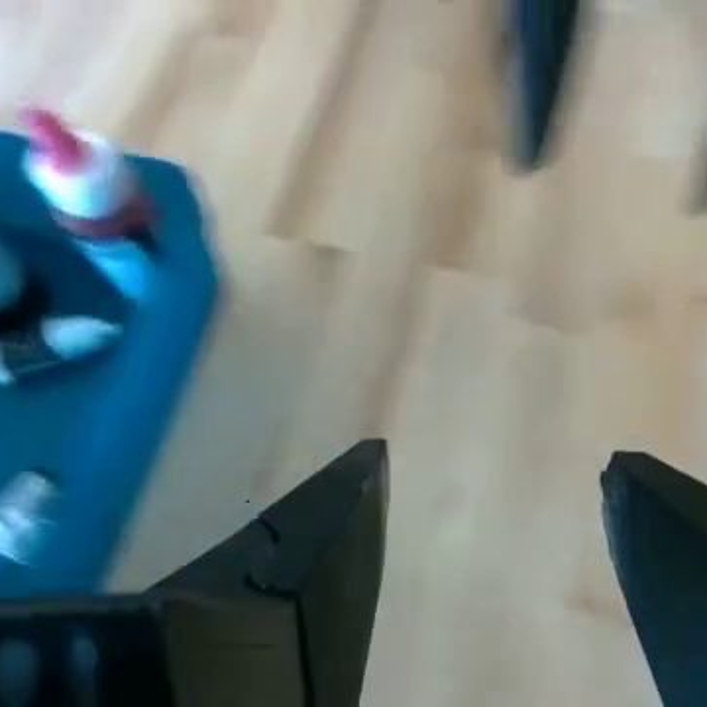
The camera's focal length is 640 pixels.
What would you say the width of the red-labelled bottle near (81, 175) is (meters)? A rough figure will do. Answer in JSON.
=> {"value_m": 0.03}
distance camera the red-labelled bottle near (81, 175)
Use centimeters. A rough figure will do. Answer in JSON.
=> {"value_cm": 21}
